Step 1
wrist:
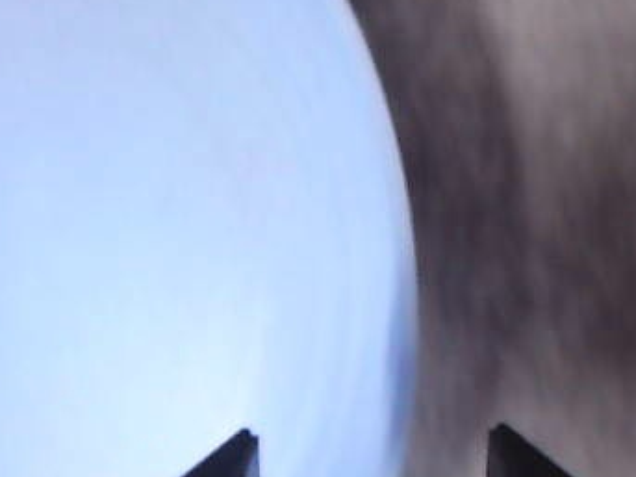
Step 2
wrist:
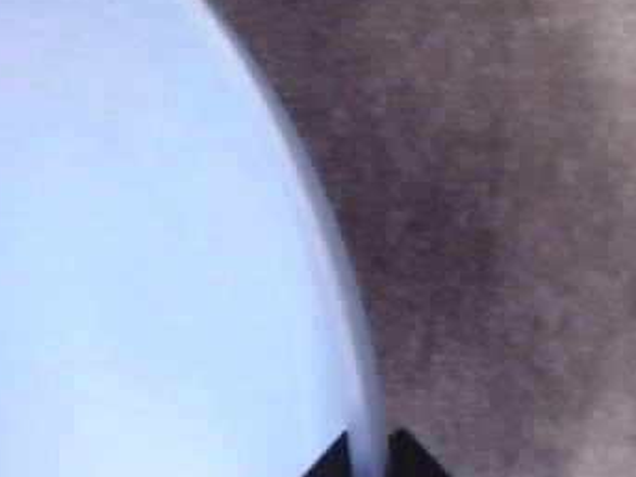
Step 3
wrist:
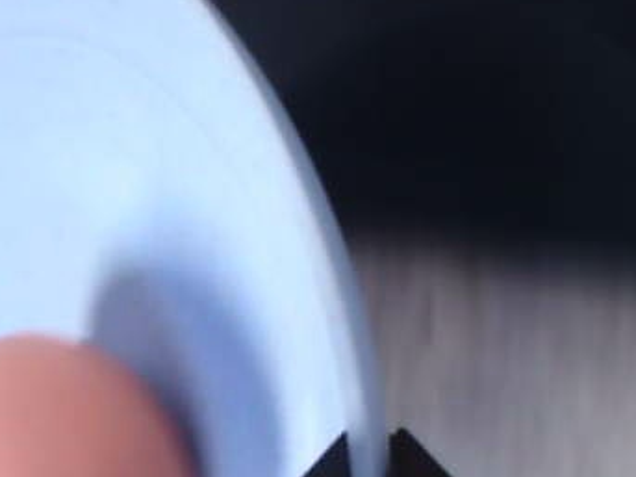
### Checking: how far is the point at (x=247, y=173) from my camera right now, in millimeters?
approximately 134 millimeters

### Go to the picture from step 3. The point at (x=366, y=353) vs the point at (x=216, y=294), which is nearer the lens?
the point at (x=366, y=353)

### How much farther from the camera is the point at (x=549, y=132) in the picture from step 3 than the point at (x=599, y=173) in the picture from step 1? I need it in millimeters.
38 millimeters

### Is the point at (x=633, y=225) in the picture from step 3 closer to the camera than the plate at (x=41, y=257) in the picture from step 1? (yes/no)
yes

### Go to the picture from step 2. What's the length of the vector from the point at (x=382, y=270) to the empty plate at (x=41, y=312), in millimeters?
approximately 72 millimeters

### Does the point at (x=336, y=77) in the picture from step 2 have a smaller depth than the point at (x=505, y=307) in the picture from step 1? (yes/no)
no

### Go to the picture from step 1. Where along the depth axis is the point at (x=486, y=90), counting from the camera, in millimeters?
approximately 150 millimeters

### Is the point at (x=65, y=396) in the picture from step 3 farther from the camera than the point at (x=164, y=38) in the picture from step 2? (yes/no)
yes

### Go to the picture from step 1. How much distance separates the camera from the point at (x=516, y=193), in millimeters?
approximately 147 millimeters

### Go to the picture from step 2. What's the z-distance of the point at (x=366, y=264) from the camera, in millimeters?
approximately 173 millimeters

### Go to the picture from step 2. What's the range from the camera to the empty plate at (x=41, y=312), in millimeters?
approximately 181 millimeters

